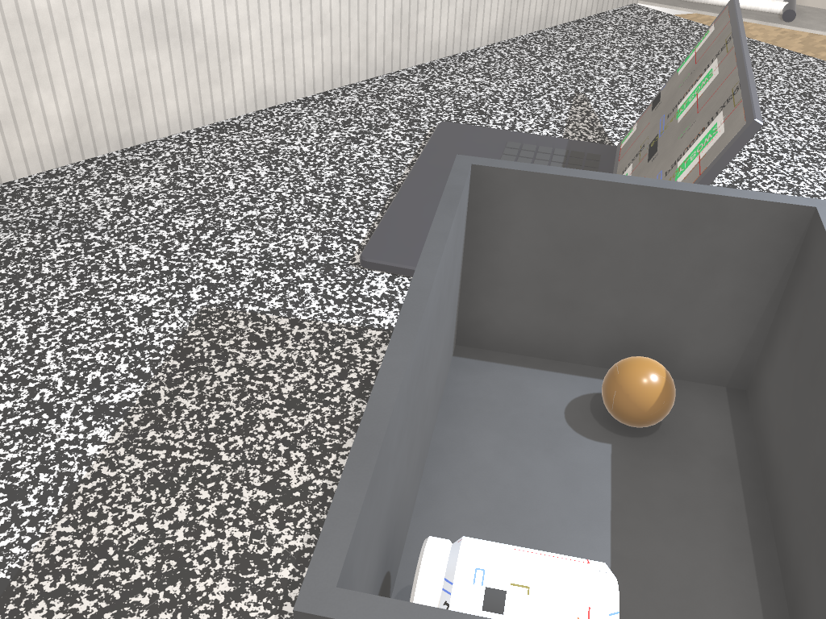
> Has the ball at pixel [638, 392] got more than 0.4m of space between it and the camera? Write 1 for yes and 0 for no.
1
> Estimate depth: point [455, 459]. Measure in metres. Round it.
I'd say 0.58m.
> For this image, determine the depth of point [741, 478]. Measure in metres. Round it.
Roughly 0.57m from the viewpoint.
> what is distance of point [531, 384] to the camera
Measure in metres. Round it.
The depth is 0.64m.
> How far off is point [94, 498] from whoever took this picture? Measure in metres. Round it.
Roughly 0.54m.
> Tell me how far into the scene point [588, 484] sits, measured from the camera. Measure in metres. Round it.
Maybe 0.56m.
